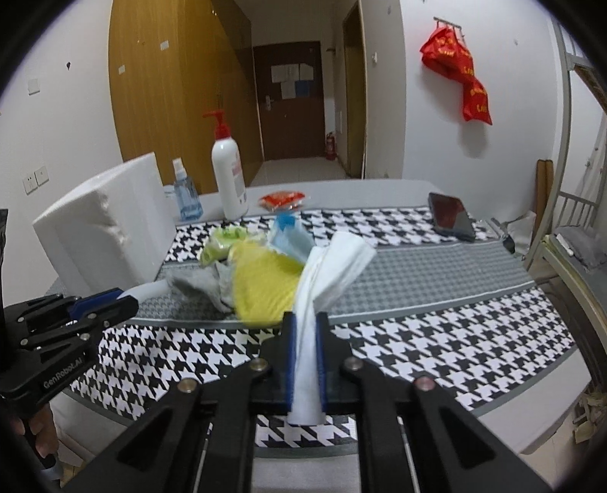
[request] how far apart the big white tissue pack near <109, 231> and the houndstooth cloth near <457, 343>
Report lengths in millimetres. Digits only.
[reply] 393
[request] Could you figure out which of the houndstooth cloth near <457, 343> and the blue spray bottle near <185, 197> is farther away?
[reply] blue spray bottle
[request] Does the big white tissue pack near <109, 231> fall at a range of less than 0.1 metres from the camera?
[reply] no
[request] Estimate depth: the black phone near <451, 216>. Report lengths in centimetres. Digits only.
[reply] 35.9
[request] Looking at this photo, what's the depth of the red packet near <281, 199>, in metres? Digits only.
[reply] 0.416
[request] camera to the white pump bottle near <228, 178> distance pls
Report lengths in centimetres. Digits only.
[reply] 36.7
